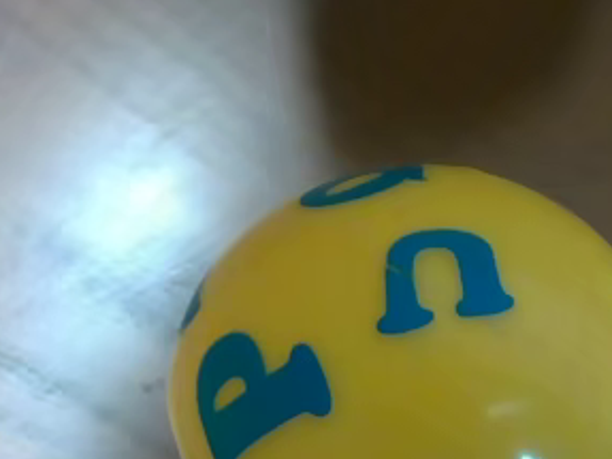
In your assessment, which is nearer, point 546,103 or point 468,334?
point 468,334

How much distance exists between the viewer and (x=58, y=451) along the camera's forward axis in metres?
0.191

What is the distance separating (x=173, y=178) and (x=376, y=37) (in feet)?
0.181

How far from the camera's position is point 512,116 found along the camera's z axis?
15.5 cm

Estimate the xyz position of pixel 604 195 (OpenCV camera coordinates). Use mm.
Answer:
(73, -8, 162)

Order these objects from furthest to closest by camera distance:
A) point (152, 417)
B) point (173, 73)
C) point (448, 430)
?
point (152, 417), point (173, 73), point (448, 430)

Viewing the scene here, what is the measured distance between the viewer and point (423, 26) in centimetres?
14.8

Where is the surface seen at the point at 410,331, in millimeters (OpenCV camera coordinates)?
(9, 9, 60)

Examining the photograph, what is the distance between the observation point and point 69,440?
190 millimetres

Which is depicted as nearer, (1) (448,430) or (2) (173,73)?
(1) (448,430)

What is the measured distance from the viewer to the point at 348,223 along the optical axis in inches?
2.68

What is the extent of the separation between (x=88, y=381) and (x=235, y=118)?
7.8cm

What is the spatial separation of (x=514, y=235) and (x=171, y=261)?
0.382 feet

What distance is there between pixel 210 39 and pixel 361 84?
1.31 inches

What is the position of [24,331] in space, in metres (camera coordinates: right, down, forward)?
(-0.067, 0.025, 0.178)

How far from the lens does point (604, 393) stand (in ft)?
0.199

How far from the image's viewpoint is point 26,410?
0.612 feet

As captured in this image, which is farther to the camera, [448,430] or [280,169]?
[280,169]

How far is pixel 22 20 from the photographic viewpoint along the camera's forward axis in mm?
150

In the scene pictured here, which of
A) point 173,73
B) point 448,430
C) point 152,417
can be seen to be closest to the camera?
point 448,430

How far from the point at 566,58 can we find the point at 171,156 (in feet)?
0.299

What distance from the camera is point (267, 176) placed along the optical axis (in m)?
0.161
